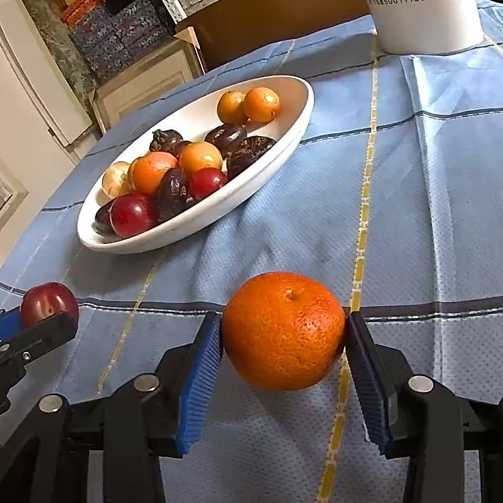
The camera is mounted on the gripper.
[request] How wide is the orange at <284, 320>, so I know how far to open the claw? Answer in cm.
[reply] 4.3 cm
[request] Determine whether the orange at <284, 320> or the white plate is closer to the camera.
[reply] the orange
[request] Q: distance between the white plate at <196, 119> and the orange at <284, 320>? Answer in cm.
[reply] 34.3 cm
